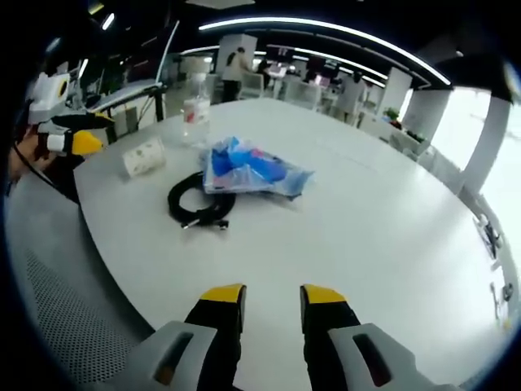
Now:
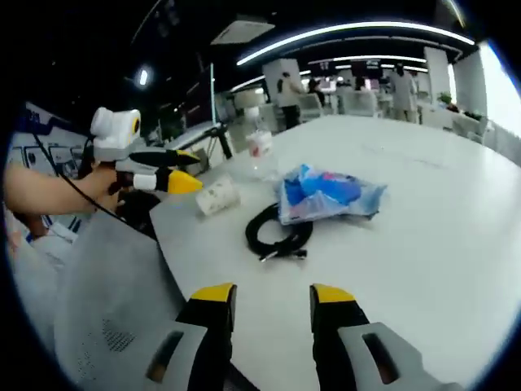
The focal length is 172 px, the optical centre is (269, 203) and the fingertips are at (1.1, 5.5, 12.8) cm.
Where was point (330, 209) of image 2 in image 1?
[255, 185]
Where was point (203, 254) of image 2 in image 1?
[124, 217]
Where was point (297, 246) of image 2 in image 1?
[219, 216]
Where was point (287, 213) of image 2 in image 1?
[212, 182]
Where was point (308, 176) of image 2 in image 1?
[237, 149]
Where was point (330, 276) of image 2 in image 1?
[251, 250]
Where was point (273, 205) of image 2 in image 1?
[199, 173]
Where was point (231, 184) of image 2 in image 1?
[160, 147]
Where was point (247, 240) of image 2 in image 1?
[168, 205]
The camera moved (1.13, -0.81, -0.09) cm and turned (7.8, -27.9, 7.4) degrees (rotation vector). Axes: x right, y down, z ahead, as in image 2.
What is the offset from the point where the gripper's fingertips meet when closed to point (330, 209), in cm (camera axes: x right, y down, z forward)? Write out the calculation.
Same point in image 1: (255, 185)
Lens distortion: too large to triangulate
Depth by eye ≈ 22.6 cm
Right of the camera ≈ 8.4 cm
Down from the camera ≈ 0.9 cm
Offset = (right, down, depth) − fingertips = (8.4, 0.9, 22.6) − (1.1, 5.5, 12.8) = (7.3, -4.6, 9.8) cm
Between the fingers? no
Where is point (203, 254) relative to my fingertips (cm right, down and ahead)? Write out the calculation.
Same point in image 1: (124, 217)
Lens distortion: too large to triangulate
Depth by eye ≈ 26.7 cm
Right of the camera ≈ -11.2 cm
Down from the camera ≈ 8.6 cm
Offset = (right, down, depth) − fingertips = (-11.2, 8.6, 26.7) − (1.1, 5.5, 12.8) = (-12.3, 3.1, 13.9) cm
Between the fingers? no
